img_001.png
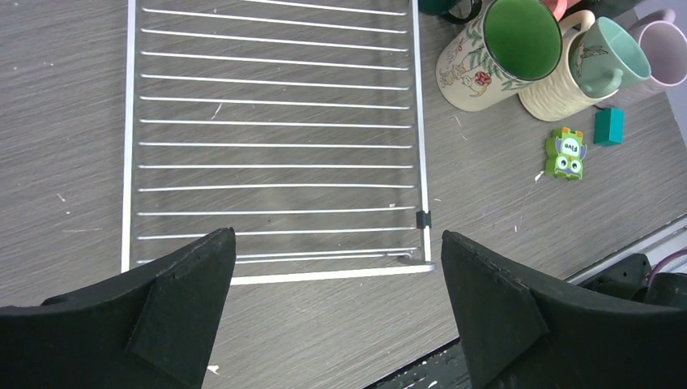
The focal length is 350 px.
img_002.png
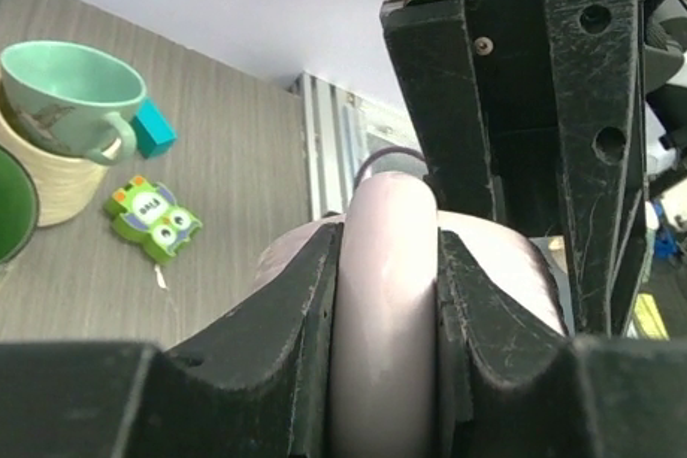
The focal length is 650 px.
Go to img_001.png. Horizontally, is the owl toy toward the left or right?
Right
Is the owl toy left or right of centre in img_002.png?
Left
